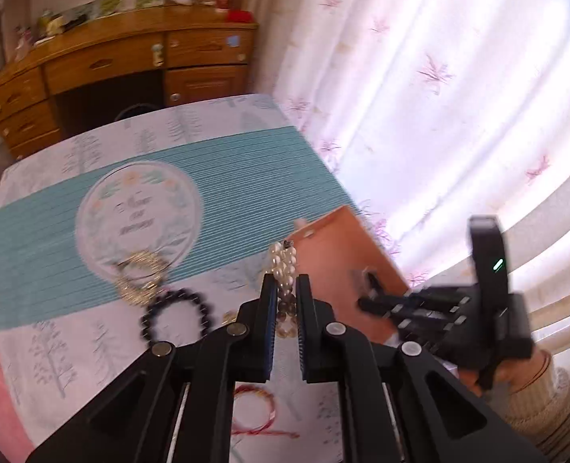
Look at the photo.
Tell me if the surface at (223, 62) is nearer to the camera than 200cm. Yes.
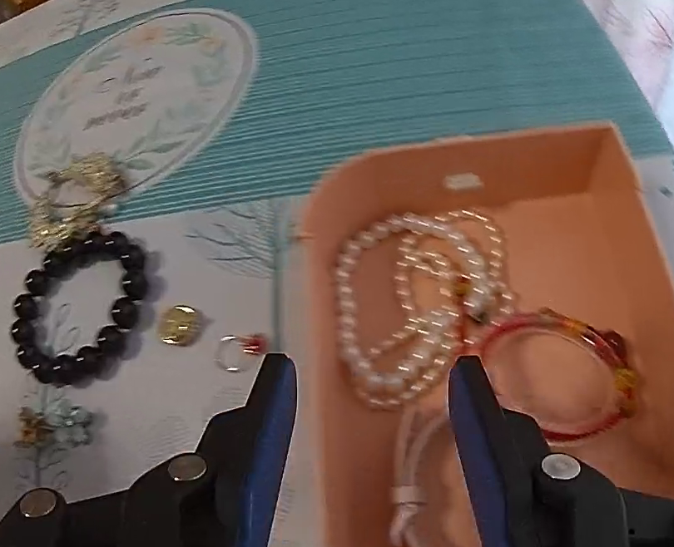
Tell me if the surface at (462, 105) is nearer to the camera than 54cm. Yes.
